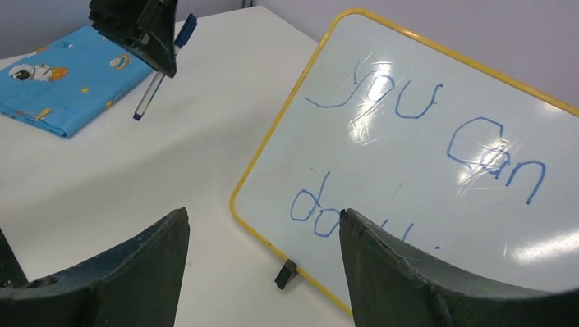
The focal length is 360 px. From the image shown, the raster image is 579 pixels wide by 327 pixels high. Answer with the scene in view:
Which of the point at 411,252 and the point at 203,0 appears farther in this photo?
the point at 203,0

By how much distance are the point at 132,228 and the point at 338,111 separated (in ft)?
0.92

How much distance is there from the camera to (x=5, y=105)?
49.3cm

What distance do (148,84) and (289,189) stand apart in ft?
1.18

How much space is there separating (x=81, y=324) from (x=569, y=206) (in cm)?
37.3

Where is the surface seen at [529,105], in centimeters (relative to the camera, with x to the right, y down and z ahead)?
(21.0, -5.1, 32.6)

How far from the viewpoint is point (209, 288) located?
38.8cm

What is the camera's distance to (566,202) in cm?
31.4

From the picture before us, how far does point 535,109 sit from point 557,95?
343mm

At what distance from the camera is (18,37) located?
24.02 inches

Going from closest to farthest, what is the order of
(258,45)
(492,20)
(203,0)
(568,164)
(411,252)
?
(411,252)
(568,164)
(492,20)
(258,45)
(203,0)

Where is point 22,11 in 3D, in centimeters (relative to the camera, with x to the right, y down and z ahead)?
(-46.5, -26.5, 59.3)

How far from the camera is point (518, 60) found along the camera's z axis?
60.5 centimetres

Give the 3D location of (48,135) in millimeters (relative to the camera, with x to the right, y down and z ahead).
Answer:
(-343, -40, 481)

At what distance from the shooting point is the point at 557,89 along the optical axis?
1.925ft

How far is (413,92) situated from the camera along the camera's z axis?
0.36 metres

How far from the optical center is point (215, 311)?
14.65 inches

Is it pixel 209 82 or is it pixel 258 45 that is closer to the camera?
pixel 209 82

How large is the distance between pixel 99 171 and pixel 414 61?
40.7cm

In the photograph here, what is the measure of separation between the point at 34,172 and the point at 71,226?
103mm

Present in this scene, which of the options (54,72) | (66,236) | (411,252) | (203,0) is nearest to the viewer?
(411,252)

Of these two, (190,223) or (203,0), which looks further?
(203,0)

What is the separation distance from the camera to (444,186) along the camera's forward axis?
1.146 feet
